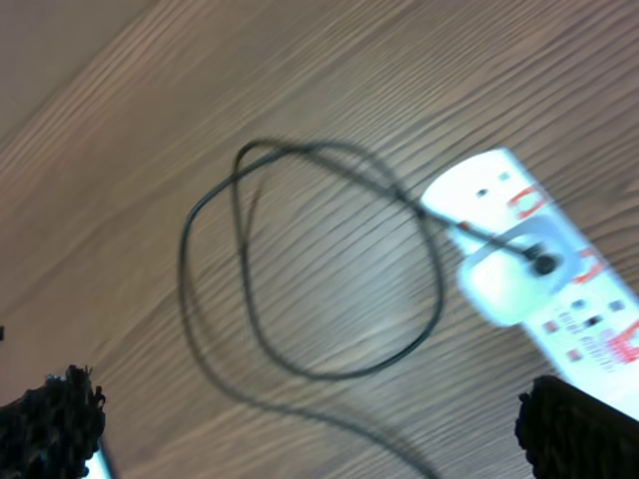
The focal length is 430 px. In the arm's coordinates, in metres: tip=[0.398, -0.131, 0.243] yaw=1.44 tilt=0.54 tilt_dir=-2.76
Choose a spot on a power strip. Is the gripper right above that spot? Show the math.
Power strip: pixel (605, 339)
Where the gripper would land: (413, 294)
Offset right in the image ~ 0.122 m
Offset up in the image ~ -0.022 m
Image right, in the arm's axes = (cos(yaw), sin(yaw)) = (cos(1.44), sin(1.44)) = (0.130, 0.991)
Image up, in the arm's axes = (-sin(yaw), cos(yaw)) = (-0.991, 0.130)
Move = offset right * image right + offset up * image up = 0.122 * (0.130, 0.991) + (-0.022) * (-0.991, 0.130) = (0.038, 0.118) m
Target = tip + move = (0.398, -0.131) + (0.038, 0.118) = (0.436, -0.013) m
Distance to move = sqrt(0.038**2 + 0.118**2) = 0.124 m
Lined up (within 0.02 m)? 0.124 >= 0.02, so no
